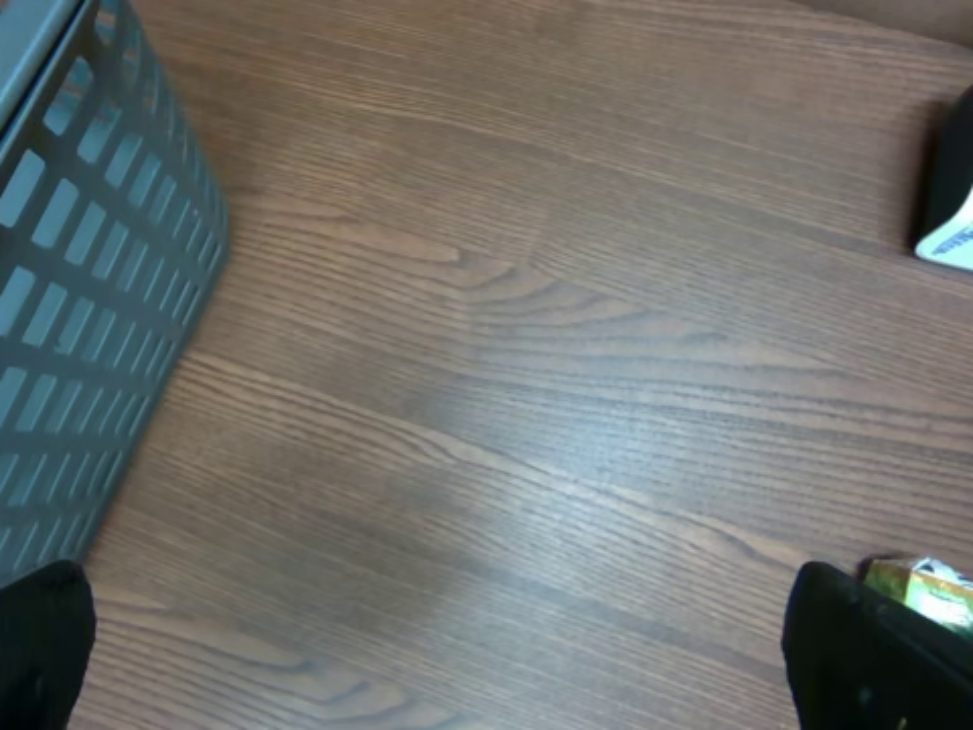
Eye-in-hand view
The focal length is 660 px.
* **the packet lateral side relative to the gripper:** right
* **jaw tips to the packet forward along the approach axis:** 22cm
